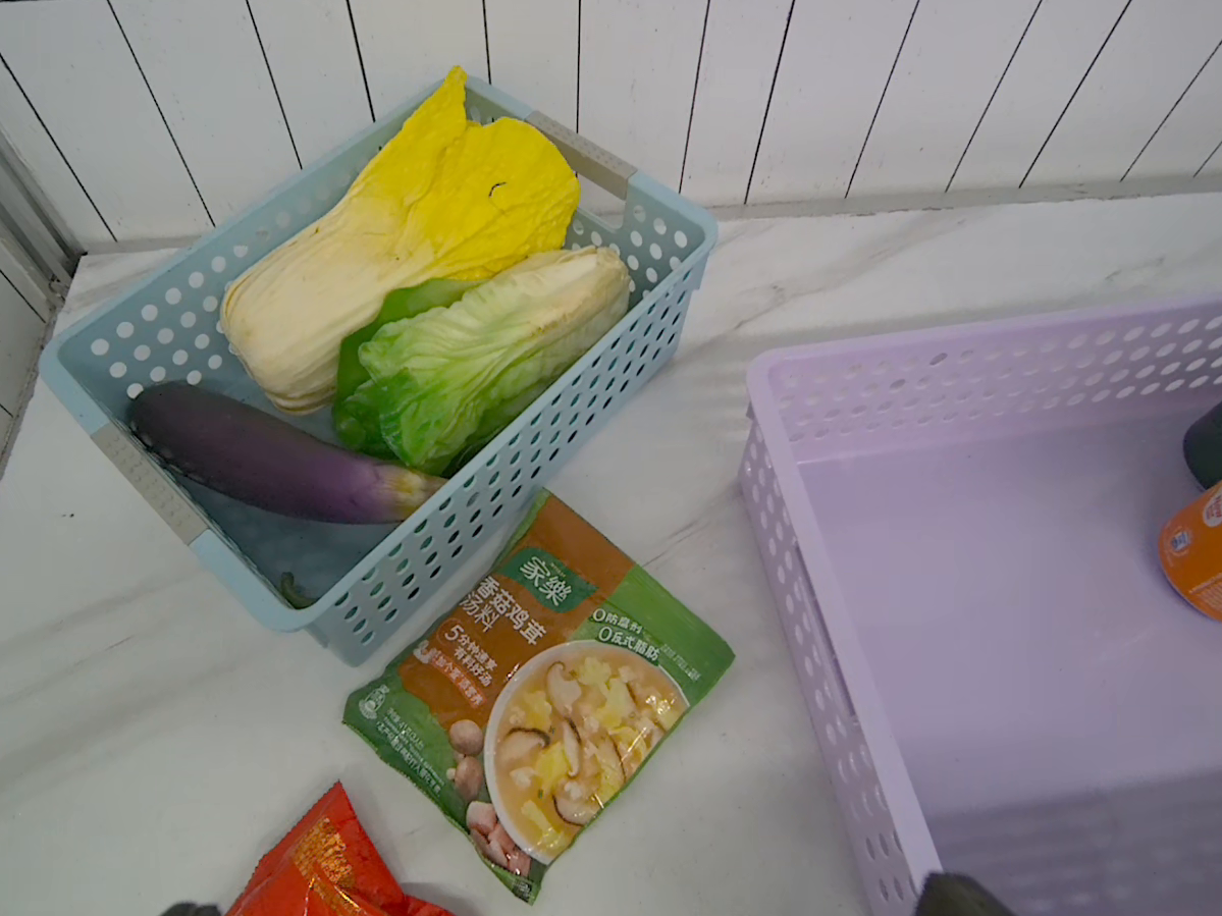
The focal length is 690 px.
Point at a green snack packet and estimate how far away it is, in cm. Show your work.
Location: (528, 705)
Opposite edges: (436, 804), (643, 569)
Span in the image = √((643 - 436)² + (804 - 569)²) = 313 px
Physical span ≈ 14.3 cm
Depth = focal length · physical span / span in the image = 690 · 14.3 / 313 = 31.5 cm
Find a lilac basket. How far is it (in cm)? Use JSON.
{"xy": [1207, 795], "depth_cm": 30.9}
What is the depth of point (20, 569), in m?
0.373
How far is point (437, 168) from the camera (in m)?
0.365
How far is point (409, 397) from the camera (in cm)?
31.0
